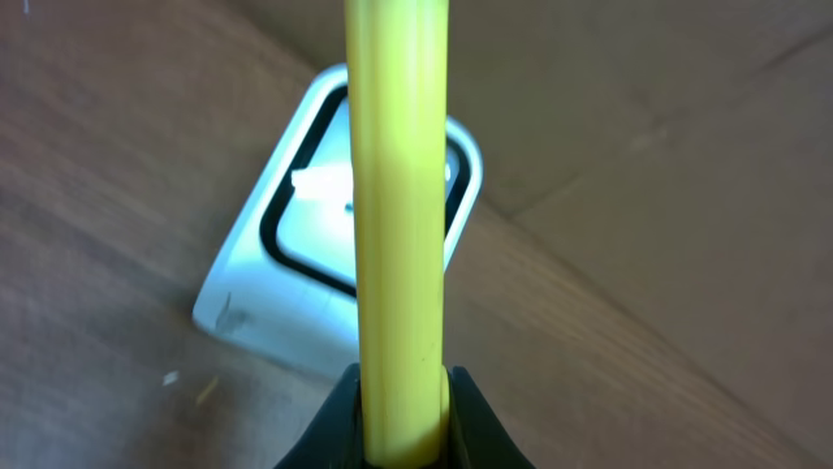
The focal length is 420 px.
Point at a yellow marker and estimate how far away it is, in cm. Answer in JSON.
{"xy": [397, 28], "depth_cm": 6.0}
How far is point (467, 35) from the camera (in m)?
0.228
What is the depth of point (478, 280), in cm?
28.5
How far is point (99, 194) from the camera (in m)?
0.197
